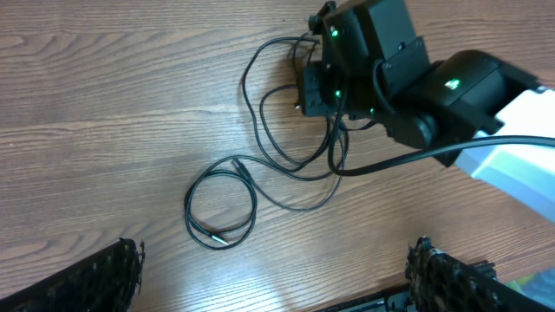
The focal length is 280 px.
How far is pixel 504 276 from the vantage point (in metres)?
0.580

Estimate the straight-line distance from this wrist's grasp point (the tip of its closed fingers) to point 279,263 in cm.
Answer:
40.0

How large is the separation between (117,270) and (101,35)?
0.439 metres

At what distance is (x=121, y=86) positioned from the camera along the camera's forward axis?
0.413 metres

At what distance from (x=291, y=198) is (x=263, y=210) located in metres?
0.052

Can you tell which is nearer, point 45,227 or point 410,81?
point 410,81

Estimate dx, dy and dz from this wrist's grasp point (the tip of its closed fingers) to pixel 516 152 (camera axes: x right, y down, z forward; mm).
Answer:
(161, -36, 93)

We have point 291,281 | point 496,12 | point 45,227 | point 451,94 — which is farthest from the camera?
point 496,12

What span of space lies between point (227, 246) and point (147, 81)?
0.924 ft

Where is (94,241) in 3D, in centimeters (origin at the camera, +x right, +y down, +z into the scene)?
(-26.5, 12.3, 40.3)

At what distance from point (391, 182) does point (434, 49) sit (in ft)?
0.893

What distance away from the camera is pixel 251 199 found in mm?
457

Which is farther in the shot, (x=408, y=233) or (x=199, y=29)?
(x=408, y=233)

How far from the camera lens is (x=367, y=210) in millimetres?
506

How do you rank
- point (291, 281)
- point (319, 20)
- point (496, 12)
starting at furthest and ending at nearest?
point (496, 12) > point (291, 281) > point (319, 20)

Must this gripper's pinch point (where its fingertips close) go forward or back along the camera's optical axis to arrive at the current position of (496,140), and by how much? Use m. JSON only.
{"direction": "forward", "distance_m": 0.092}

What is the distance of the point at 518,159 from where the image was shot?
0.189 metres

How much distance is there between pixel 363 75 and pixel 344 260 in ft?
1.134

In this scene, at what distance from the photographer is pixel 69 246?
396mm

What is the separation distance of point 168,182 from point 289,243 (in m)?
0.218

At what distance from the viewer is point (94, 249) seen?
1.324ft

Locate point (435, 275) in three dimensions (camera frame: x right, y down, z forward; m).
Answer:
(0.047, 0.036, 0.084)

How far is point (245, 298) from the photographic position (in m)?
0.455

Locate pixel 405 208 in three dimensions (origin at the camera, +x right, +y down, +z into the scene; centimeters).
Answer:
(23.7, 9.7, 52.4)

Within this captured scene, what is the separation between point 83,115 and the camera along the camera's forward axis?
0.401m

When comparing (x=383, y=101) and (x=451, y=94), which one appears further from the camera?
(x=383, y=101)

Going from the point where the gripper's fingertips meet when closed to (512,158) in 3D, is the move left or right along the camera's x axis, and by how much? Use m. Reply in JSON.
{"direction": "right", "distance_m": 0.161}
